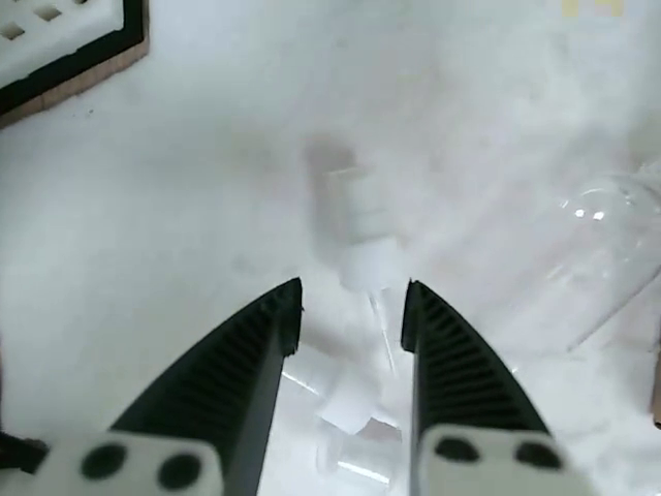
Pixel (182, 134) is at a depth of 167 mm.
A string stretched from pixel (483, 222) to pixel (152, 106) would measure 134 mm.
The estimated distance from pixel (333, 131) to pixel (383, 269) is 57 mm.
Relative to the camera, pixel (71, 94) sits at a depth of 163 mm.
